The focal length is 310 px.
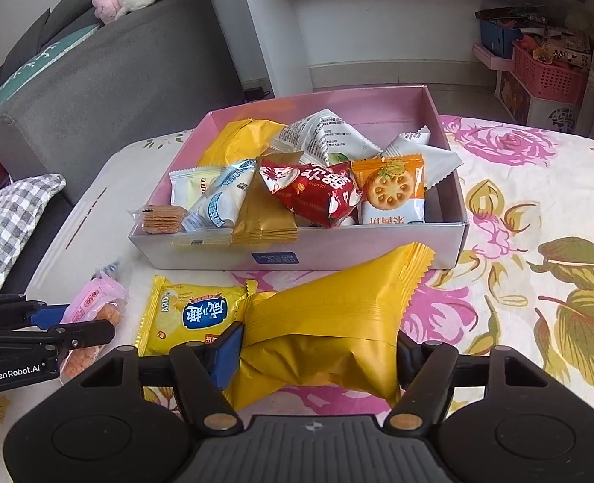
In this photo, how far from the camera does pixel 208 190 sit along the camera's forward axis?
0.770ft

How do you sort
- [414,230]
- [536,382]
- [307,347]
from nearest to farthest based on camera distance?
[536,382]
[307,347]
[414,230]

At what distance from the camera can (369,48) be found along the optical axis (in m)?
0.97

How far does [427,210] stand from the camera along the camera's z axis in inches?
9.04

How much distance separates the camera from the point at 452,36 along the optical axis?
845mm

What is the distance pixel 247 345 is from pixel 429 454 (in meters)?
0.08

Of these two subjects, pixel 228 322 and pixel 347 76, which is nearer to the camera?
pixel 228 322

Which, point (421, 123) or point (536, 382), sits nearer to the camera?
point (536, 382)

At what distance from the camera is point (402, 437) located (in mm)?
50

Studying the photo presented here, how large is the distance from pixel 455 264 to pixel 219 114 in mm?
301

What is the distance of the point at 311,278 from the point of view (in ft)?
0.72

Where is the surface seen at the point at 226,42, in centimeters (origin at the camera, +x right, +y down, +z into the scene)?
(-26.3, -71.8, 96.6)

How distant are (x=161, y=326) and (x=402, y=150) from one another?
20.8 centimetres

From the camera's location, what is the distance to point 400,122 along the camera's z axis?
31.6 cm

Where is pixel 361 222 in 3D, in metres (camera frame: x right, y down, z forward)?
(0.042, -0.013, 0.203)

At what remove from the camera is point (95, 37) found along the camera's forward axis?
45.9 centimetres

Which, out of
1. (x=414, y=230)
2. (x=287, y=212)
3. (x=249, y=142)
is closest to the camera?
(x=414, y=230)

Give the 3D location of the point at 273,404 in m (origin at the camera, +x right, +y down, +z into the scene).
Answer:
(-0.015, 0.097, 0.172)

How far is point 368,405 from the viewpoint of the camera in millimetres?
159

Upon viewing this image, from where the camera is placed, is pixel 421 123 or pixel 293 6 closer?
pixel 421 123

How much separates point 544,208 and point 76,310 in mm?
387

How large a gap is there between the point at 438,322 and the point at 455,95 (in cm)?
105.0

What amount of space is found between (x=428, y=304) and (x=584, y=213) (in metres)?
0.18
